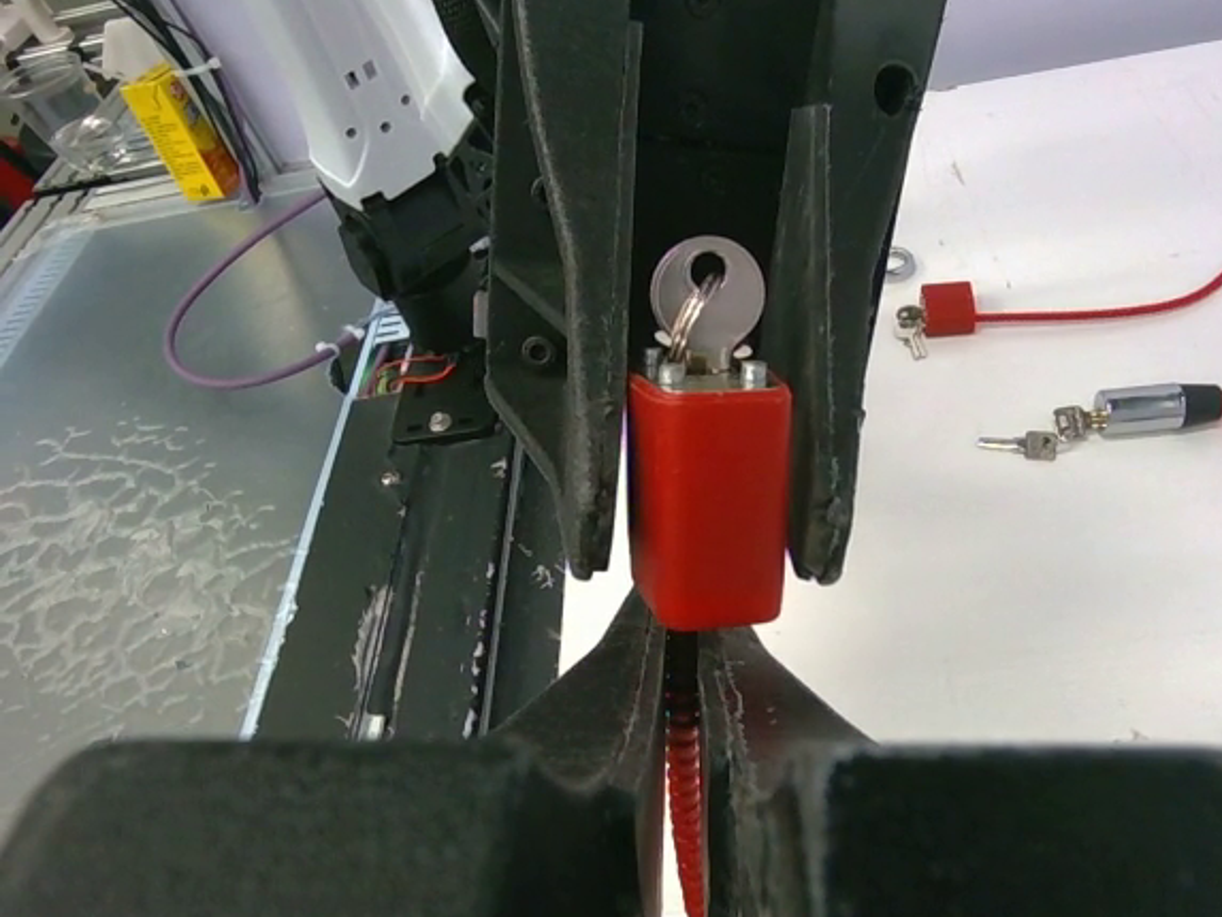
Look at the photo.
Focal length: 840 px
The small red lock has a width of 20 millimeters.
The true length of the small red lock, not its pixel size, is 31 millimeters.
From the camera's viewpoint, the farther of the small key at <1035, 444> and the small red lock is the small key.
